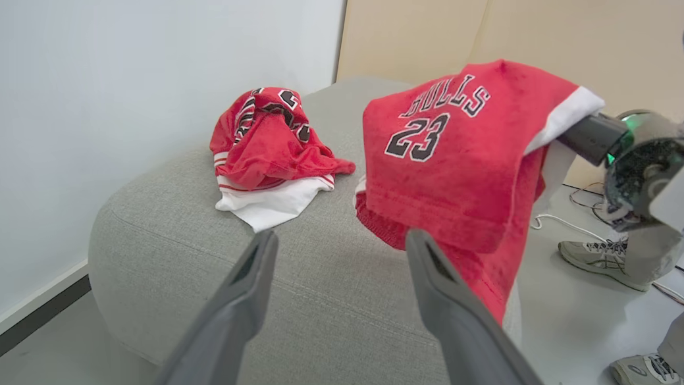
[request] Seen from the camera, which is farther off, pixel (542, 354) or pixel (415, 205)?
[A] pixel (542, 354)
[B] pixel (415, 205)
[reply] A
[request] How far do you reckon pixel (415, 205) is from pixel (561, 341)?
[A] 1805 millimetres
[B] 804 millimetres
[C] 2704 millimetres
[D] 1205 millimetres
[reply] B
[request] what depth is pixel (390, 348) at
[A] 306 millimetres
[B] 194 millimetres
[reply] A
